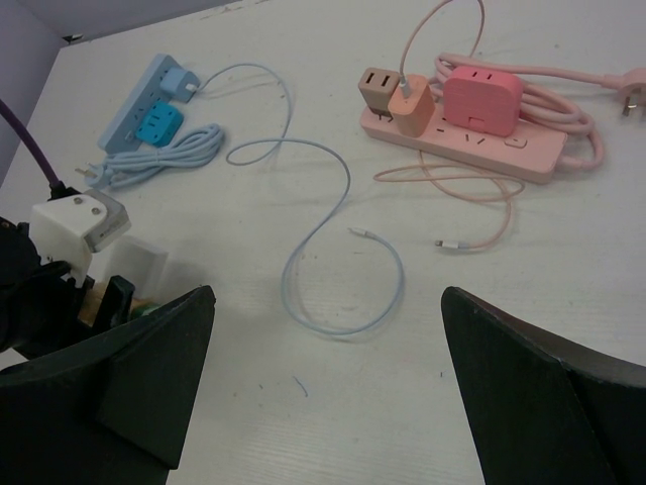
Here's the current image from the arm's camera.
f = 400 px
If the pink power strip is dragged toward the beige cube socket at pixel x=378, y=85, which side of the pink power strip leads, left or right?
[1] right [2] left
[2] left
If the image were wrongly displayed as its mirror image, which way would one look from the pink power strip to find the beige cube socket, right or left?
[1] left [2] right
[2] right
